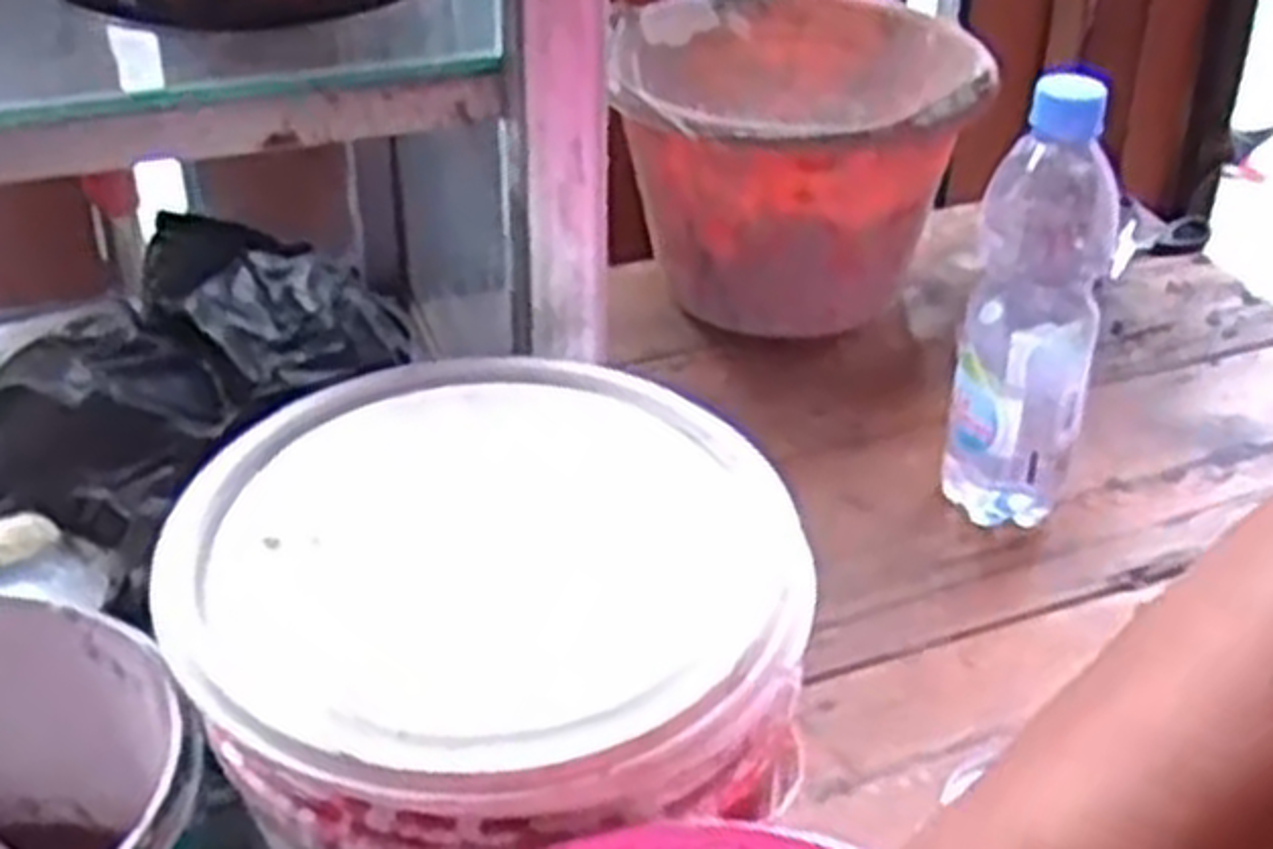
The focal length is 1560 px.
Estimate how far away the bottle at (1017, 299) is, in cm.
79.9
